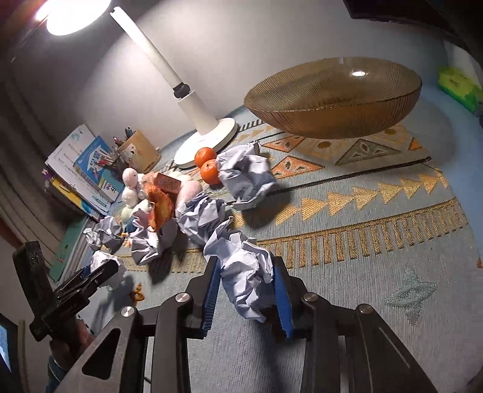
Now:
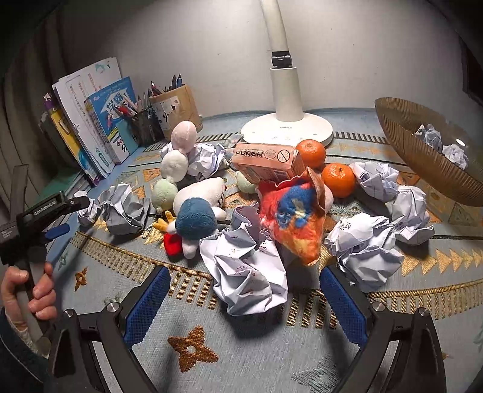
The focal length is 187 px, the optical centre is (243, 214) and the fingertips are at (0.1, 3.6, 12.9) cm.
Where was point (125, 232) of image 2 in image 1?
[114, 244]
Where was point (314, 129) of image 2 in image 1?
[217, 134]
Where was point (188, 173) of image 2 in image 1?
[139, 198]
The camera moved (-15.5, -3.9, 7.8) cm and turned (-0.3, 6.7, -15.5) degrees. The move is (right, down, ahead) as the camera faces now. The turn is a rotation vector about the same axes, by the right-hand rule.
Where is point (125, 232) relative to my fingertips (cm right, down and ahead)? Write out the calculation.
Same point in image 1: (114, 244)
Lens distortion: too large to triangulate
Estimated depth ≈ 19.5 cm
Right of the camera ≈ -14.6 cm
Down from the camera ≈ 2.2 cm
From the fingertips = (right, down, depth) - fingertips = (-14.6, 2.2, 19.5) - (0.1, 3.6, 12.9) = (-14.7, -1.4, 6.6) cm
Is that point where the fingertips would close? no
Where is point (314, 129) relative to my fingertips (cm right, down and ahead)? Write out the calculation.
Same point in image 1: (217, 134)
Lens distortion: too large to triangulate
Estimated depth ≈ 26.0 cm
Right of the camera ≈ 11.3 cm
Down from the camera ≈ -13.4 cm
From the fingertips = (right, down, depth) - fingertips = (11.3, -13.4, 26.0) - (0.1, 3.6, 12.9) = (11.2, -17.0, 13.1) cm
Is that point where the fingertips would close? no
